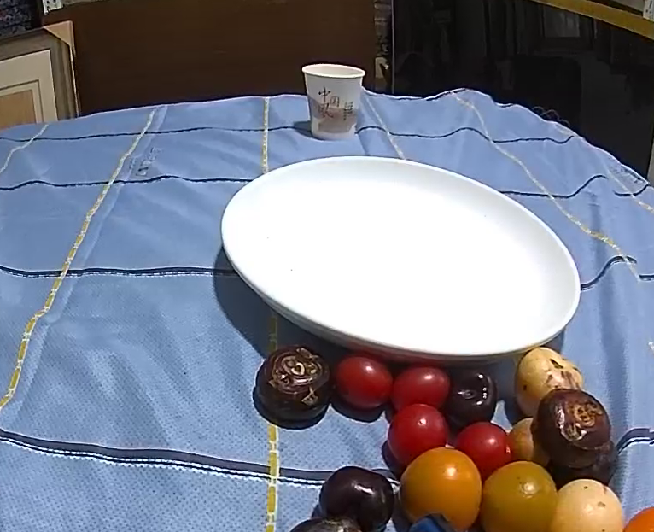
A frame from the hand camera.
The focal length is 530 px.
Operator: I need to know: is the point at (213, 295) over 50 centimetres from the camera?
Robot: No.
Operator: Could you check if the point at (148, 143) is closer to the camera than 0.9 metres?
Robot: Yes.
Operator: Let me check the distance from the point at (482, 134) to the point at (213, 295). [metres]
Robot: Roughly 0.495 metres in a straight line.
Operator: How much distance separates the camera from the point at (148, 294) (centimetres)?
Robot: Roughly 34.4 centimetres from the viewpoint.
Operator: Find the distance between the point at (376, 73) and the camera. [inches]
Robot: Maybe 57.7 inches.
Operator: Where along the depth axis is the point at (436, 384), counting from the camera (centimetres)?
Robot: Roughly 26.2 centimetres.
